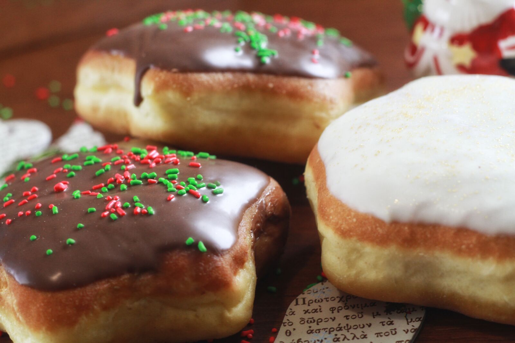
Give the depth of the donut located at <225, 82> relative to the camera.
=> Around 24.9 cm
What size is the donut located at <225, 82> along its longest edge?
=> Around 9.0 cm
